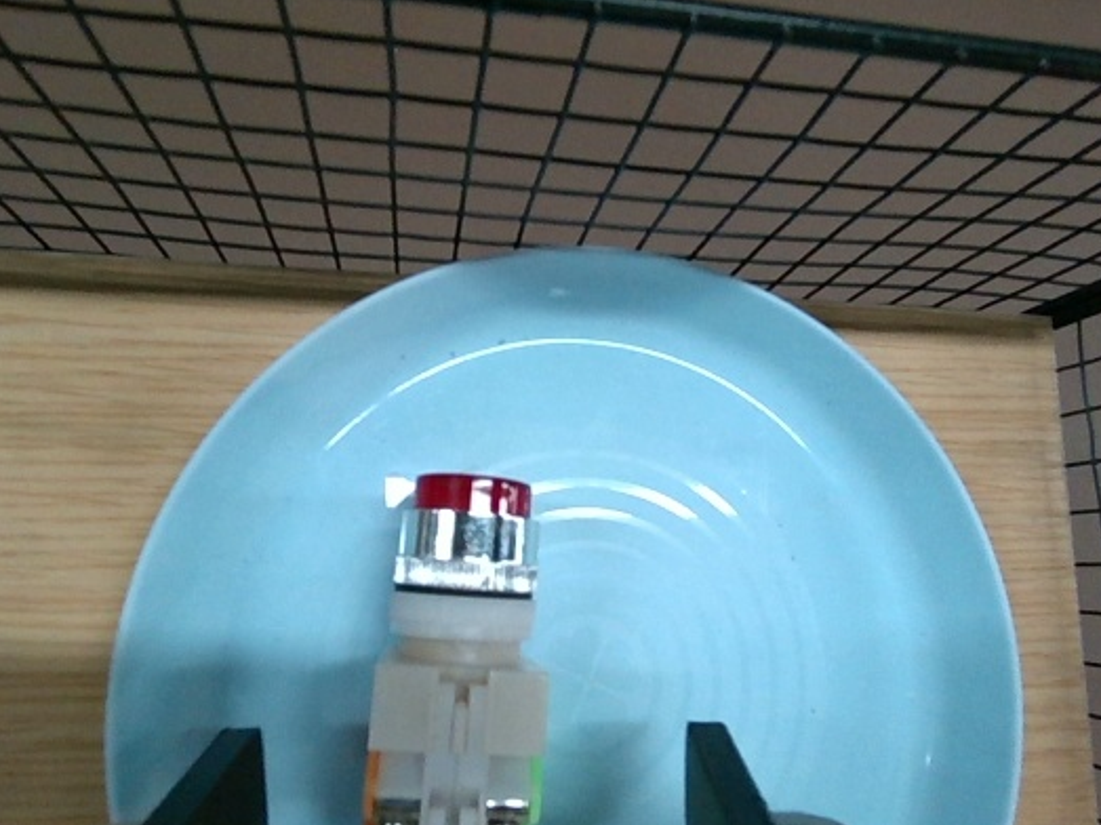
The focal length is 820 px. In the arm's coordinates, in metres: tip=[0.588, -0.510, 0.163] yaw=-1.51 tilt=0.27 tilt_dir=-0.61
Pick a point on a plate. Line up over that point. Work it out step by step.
Plate: at (796, 565)
Spot straight below the gripper: (477, 753)
Error right in the picture ~ 0.078 m
Error up in the picture ~ 0.035 m
Picture right, in the arm's axes = (cos(yaw), sin(yaw)) = (cos(-1.51), sin(-1.51)) = (0.061, -0.998)
Picture up, in the arm's axes = (-sin(yaw), cos(yaw)) = (0.998, 0.061)
Move = error right * picture right + error up * picture up = 0.078 * (0.061, -0.998) + 0.035 * (0.998, 0.061) = (0.040, -0.076) m
New position = tip + move = (0.588, -0.510) + (0.040, -0.076) = (0.628, -0.586) m
Distance to move = sqrt(0.040**2 + (-0.076)**2) = 0.086 m
Lined up before the move (within 0.02 m)? 0.086 >= 0.02, so no
